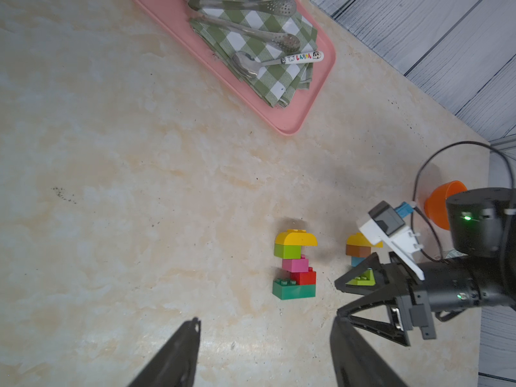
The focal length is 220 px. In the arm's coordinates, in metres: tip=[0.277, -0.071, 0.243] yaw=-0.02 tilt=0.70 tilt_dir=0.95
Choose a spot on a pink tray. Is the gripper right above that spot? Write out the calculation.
Pink tray: at (294, 124)
Spot straight below the gripper: (189, 258)
Error right in the picture ≈ 0.168 m
Error up in the picture ≈ 0.207 m
Picture right, in the arm's axes = (cos(yaw), sin(yaw)) = (cos(-0.02), sin(-0.02)) = (1.000, -0.020)
Picture up, in the arm's axes = (-sin(yaw), cos(yaw)) = (0.020, 1.000)
Move = error right · picture right + error up · picture up = 0.168 · (1.000, -0.020) + 0.207 · (0.020, 1.000) = (0.172, 0.204) m
Goal = tip + move = (0.277, -0.071) + (0.172, 0.204) = (0.449, 0.133) m
Distance to move = √(0.172² + 0.204²) = 0.267 m
Lined up (within 0.02 m)? 0.267 ≥ 0.02, so no
